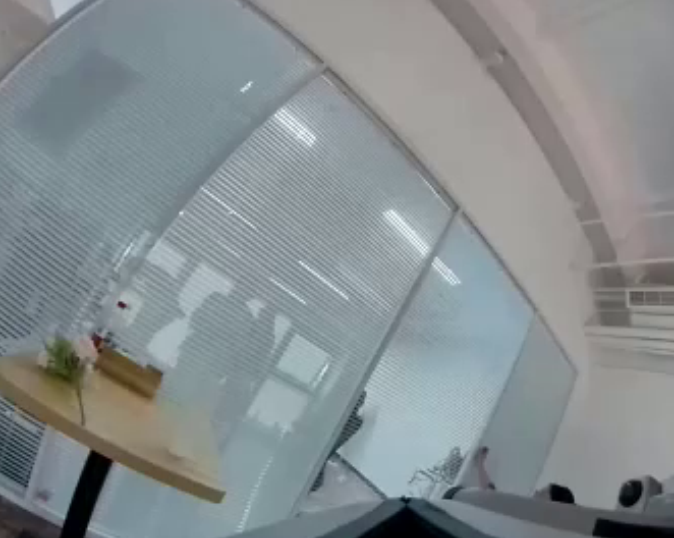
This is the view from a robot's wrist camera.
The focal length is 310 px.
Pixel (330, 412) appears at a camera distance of 133 cm.
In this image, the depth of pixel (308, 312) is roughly 136 cm.
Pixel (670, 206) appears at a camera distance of 157 cm.
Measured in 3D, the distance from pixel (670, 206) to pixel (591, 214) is 71 cm.
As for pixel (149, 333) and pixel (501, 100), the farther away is pixel (501, 100).
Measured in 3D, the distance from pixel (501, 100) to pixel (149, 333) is 265 cm.
